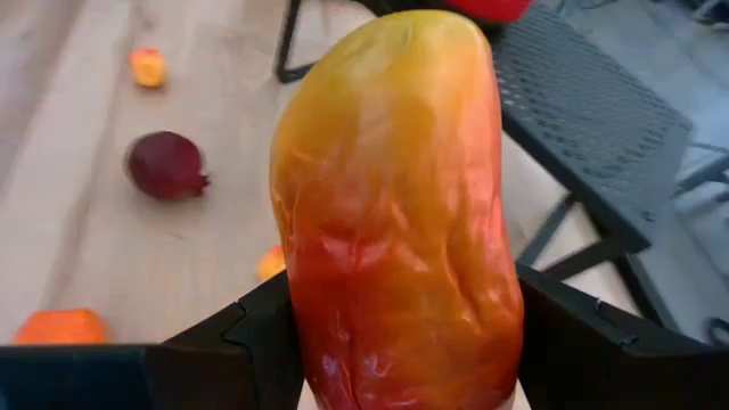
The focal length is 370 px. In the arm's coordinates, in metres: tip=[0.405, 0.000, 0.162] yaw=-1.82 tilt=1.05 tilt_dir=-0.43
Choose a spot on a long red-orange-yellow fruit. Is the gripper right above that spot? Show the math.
Long red-orange-yellow fruit: pixel (393, 216)
Spot straight below the gripper: (400, 270)
Gap right in the picture: about -0.019 m
Gap up in the picture: about -0.013 m, after correcting for the viewing angle (in raw pixels, the point is above the landing spot)
Picture right, in the arm's axes = (cos(yaw), sin(yaw)) = (cos(-1.82), sin(-1.82)) = (-0.247, -0.969)
Picture up, in the arm's axes = (-sin(yaw), cos(yaw)) = (0.969, -0.247)
Move = gap right * picture right + gap up * picture up = -0.019 * (-0.247, -0.969) + (-0.013) * (0.969, -0.247) = (-0.008, 0.022) m
New position = tip + move = (0.405, 0.000) + (-0.008, 0.022) = (0.397, 0.022) m
Length of the move = sqrt((-0.008)^2 + 0.022^2) = 0.023 m
Lined up (within 0.02 m)? 0.023 >= 0.02, so no
